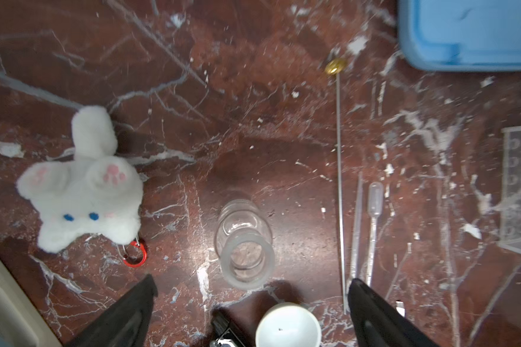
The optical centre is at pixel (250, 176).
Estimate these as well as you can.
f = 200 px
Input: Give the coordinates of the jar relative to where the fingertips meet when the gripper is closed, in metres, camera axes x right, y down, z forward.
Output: (-0.003, -0.014, 0.030)
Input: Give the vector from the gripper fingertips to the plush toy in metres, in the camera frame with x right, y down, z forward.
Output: (-0.118, -0.042, 0.048)
